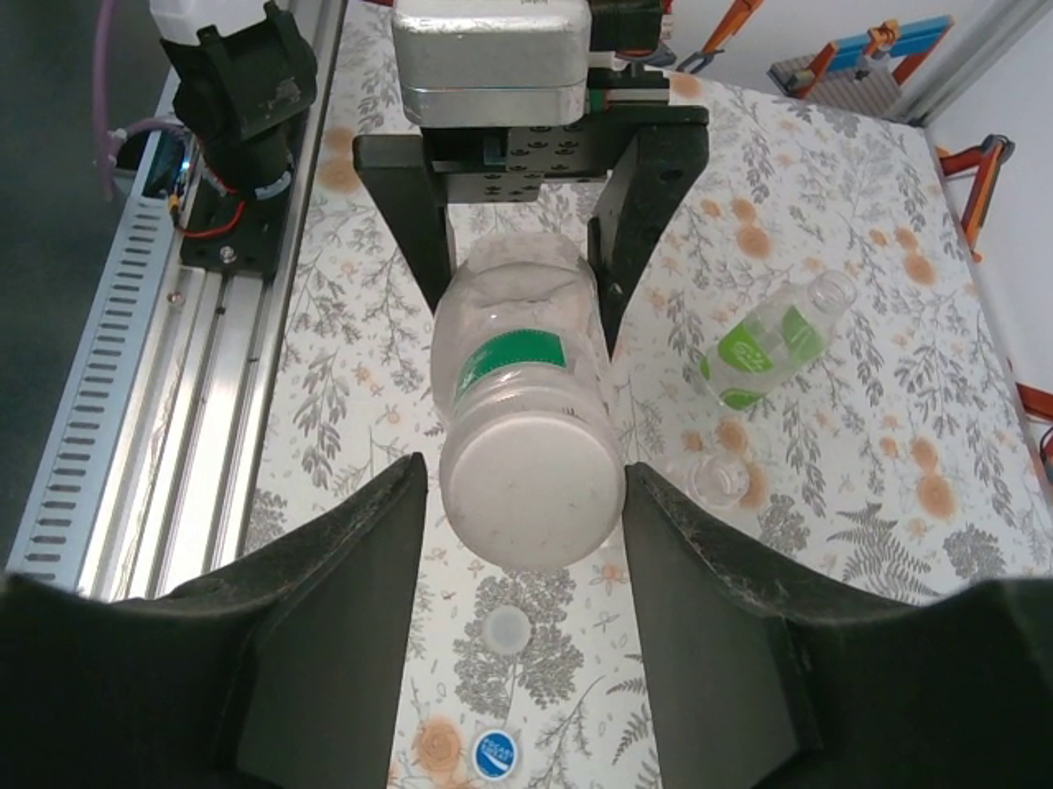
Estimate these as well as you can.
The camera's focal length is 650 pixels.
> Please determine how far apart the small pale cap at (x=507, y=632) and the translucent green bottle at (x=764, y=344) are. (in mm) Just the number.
275
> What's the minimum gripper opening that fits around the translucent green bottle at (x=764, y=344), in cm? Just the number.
5.5
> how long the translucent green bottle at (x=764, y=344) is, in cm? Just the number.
13.8
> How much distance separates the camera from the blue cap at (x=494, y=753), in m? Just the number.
0.407
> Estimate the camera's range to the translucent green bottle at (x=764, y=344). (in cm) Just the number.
47.4
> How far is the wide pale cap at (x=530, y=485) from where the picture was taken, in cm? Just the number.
13.6
